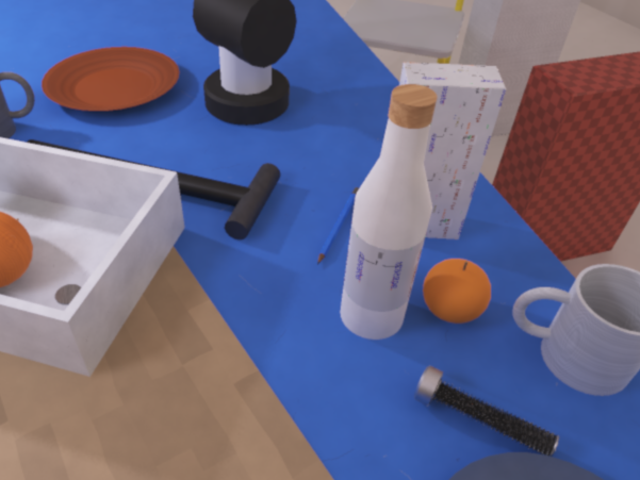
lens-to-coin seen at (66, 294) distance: 21 inches.
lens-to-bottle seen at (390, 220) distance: 17 inches.
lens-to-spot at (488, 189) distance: 27 inches.
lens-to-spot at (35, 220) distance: 24 inches.
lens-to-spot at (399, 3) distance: 91 inches.
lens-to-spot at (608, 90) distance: 57 inches.
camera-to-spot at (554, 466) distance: 17 inches.
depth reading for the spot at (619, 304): 20 inches.
